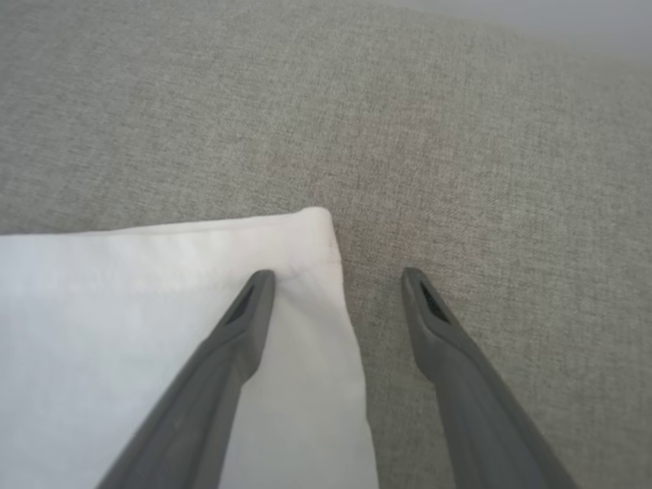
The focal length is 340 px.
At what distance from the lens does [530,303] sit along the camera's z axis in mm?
96

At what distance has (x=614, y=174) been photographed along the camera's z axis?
110 millimetres

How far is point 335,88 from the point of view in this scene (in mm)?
131

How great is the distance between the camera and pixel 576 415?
0.084m

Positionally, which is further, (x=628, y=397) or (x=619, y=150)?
(x=619, y=150)

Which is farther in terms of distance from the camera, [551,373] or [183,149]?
[183,149]

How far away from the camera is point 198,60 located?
135mm

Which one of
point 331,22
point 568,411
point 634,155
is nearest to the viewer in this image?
point 568,411

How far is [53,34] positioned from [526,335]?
20.7 centimetres

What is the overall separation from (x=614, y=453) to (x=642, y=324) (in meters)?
0.039

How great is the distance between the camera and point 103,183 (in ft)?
0.376

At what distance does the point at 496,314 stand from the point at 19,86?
186 millimetres

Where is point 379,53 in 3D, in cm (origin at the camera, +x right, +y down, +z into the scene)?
(2.2, -7.5, 13.6)

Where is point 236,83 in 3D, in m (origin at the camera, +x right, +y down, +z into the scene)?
(-0.033, -0.060, 0.132)

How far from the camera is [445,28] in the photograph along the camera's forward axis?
14.0 centimetres

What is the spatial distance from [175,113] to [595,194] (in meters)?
0.148

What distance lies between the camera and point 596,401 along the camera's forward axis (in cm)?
8.5

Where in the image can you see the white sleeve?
(84,339)
